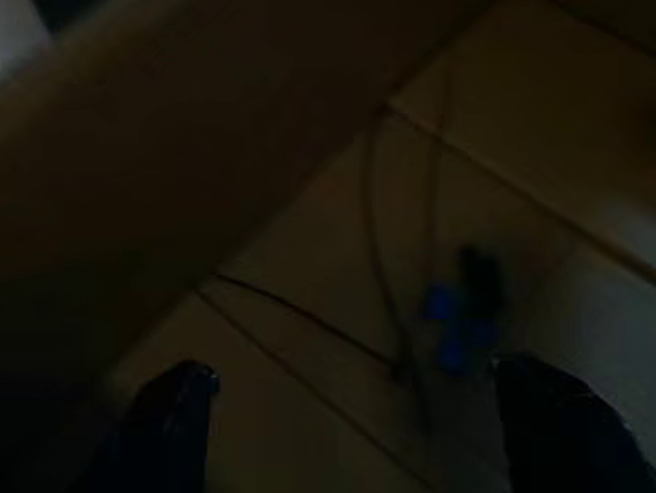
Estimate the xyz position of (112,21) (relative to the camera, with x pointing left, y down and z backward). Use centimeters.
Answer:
(6.5, -6.8, -22.7)

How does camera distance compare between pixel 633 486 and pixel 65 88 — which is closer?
pixel 633 486

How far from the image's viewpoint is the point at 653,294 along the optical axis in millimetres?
349

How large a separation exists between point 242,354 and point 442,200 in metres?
0.128

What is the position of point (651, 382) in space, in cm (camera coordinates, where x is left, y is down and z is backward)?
(-14.2, 6.0, -32.8)

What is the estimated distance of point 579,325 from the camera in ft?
1.129

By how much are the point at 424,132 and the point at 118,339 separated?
0.631ft

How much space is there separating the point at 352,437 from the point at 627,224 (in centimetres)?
17.0

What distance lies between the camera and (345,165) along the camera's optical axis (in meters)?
0.397

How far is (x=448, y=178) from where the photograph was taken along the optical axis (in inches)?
15.31

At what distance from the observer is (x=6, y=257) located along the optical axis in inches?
9.55

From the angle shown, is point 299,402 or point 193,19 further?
point 299,402

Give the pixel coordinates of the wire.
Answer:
[444, 299]

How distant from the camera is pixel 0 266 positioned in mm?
242

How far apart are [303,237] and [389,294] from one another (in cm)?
5.3

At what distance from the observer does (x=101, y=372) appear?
336mm

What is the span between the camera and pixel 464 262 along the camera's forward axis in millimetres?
365

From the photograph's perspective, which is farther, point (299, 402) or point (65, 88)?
point (299, 402)
